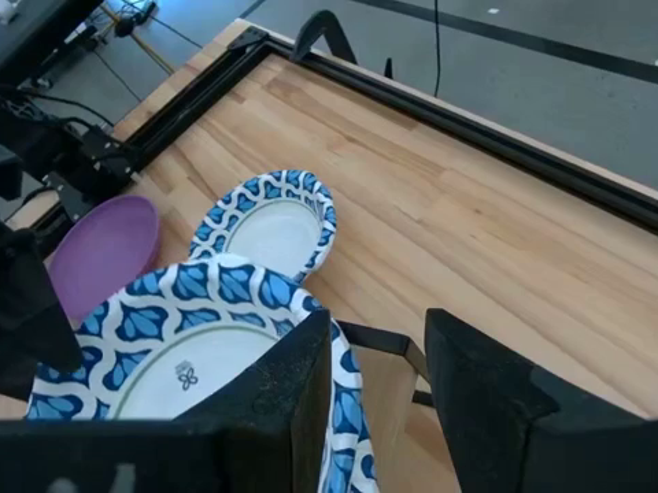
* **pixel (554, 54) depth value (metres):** 1.618
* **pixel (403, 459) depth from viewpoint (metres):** 0.358
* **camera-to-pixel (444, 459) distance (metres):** 0.346
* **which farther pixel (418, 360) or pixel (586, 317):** pixel (586, 317)
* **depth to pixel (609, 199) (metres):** 0.390
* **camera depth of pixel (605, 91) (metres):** 1.443
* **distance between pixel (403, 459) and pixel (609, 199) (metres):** 0.289
